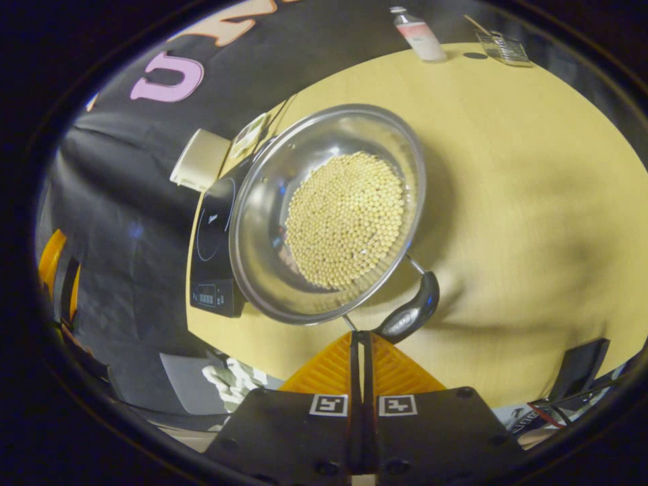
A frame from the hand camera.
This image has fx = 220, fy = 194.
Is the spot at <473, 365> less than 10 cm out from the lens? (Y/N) N.
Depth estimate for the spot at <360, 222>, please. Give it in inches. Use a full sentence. From the lens, the spot at <360, 222> is about 9.3 in away.
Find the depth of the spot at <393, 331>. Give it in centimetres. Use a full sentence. The depth of the spot at <393, 331> is 12.9 cm.
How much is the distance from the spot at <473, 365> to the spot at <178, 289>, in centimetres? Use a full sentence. As the crow flies, the spot at <473, 365> to the spot at <178, 289> is 102.8 cm.
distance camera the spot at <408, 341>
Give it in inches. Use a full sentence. From where the picture was taken, the spot at <408, 341> is about 7.3 in away.
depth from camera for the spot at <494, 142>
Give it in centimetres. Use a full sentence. Along the camera's viewing axis, the spot at <494, 142> is 16.6 cm out.
